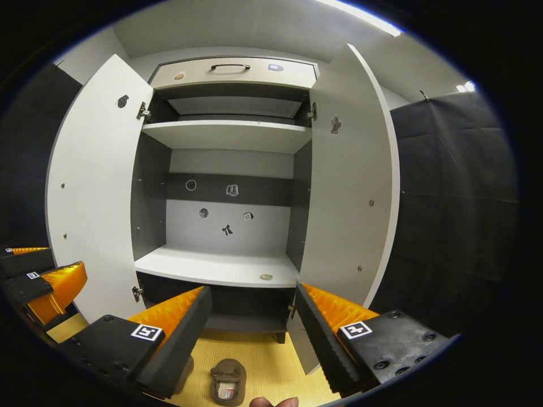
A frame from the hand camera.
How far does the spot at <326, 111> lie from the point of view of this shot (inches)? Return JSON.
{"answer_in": 13.1}
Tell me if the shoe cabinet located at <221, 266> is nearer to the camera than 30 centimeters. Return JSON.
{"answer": false}
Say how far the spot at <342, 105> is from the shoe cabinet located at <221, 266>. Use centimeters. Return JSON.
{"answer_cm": 55.5}
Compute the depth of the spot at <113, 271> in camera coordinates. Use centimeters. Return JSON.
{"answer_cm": 27.5}
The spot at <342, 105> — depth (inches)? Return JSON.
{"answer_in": 10.4}
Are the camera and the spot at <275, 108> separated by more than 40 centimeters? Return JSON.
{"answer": true}
